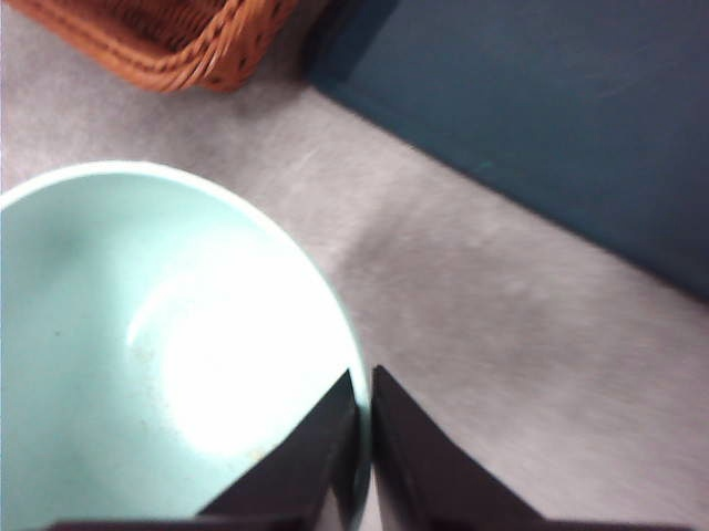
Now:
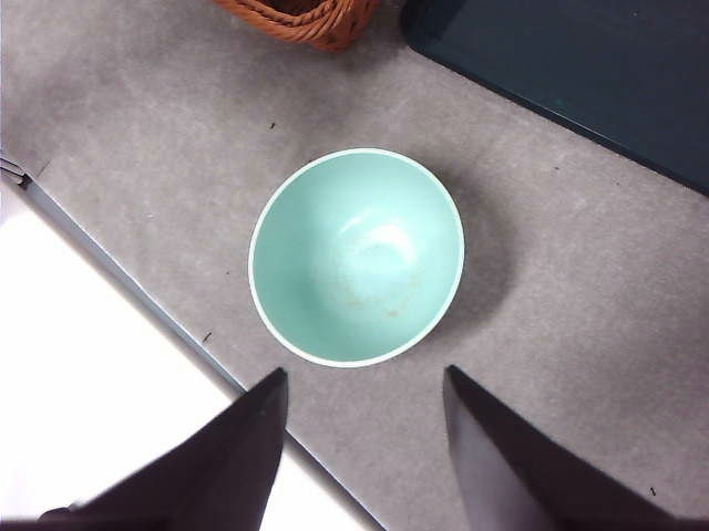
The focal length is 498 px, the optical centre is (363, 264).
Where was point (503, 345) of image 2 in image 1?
hidden
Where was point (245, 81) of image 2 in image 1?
[116, 124]
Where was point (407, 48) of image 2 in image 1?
[310, 90]
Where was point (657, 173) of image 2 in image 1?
[601, 251]
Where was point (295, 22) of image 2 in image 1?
[157, 67]
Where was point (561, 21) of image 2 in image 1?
[487, 64]
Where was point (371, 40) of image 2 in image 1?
[268, 78]
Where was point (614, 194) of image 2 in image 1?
[552, 276]
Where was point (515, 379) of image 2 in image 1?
hidden
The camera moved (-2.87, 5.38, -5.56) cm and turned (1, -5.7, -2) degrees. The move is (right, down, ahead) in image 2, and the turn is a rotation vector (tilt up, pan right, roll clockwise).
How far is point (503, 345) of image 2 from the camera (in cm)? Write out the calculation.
Same point in image 1: hidden, so can't triangulate
Estimated depth ≈ 28.6 cm
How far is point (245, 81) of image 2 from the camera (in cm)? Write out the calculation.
Same point in image 1: (116, 124)
Lens distortion: small
Without the rotation = (116, 124) rotated by (-1, 5.7, 2) degrees = (181, 132)
Shift in x = 181 - 245 = -64 px
Pixels from centre = 181 - 363 = -182 px
Depth = (focal length * move right - pixels from centre * move ahead) / shift = (498 * (-2.87) - (-182) * (-5.56)) / (-64) = (-1429.26 - 1011.92) / (-64) = -2441.18 / (-64) = 38.1 cm
